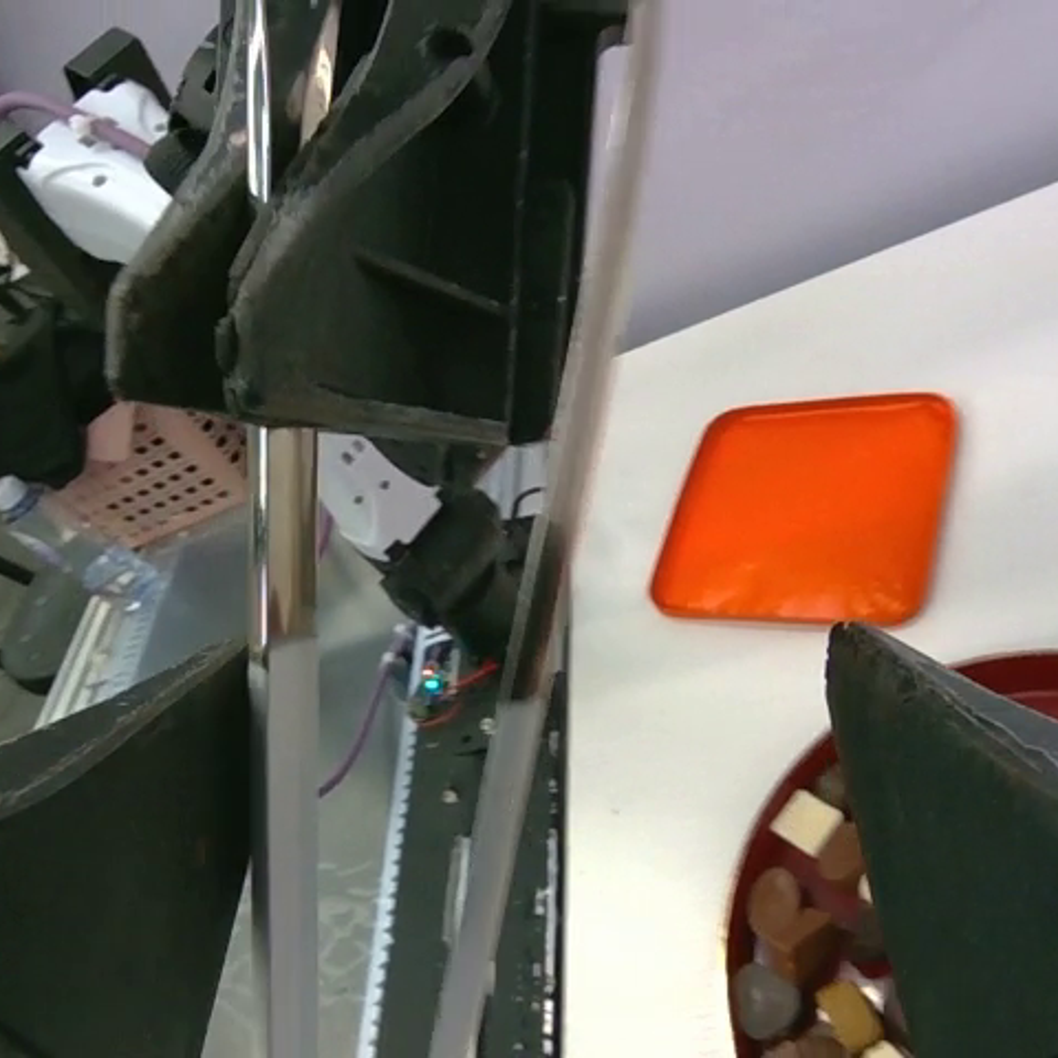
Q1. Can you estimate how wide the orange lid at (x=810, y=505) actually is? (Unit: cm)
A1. 18.4 cm

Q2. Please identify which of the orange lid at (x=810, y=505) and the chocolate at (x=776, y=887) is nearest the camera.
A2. the chocolate

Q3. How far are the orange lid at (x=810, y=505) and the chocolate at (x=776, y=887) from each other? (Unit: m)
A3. 0.263 m

